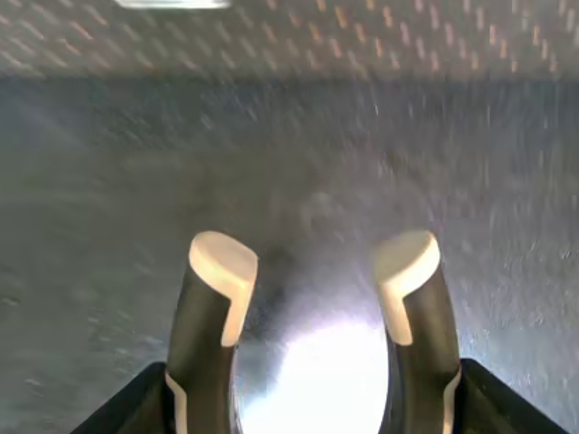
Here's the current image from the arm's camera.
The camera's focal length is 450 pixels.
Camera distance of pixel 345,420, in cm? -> I'd say 26 centimeters.
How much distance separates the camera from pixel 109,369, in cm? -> About 26 centimeters from the camera.
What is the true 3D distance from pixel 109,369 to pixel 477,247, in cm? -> My estimate is 23 centimeters.
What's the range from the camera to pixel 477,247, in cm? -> 27 centimeters, roughly.
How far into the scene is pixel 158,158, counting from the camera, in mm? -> Maybe 273 millimeters.
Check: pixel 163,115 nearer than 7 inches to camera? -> No.
